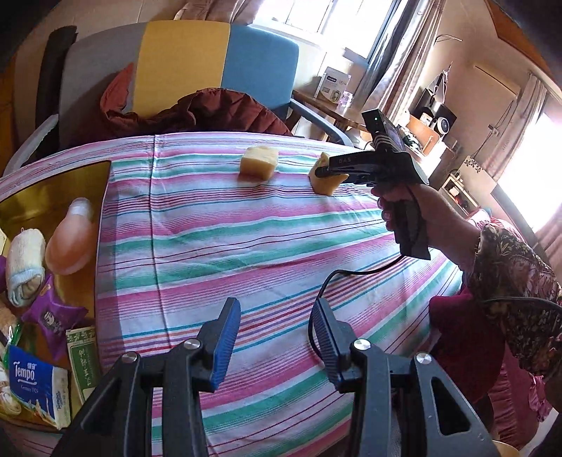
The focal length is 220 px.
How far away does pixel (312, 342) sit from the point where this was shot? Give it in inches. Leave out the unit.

7.2

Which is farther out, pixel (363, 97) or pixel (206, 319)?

pixel (363, 97)

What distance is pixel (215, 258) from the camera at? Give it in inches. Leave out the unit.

8.5

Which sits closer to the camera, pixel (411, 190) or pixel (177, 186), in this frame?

pixel (411, 190)

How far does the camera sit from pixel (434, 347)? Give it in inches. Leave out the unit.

8.6

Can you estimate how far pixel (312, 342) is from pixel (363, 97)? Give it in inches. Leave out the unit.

73.1

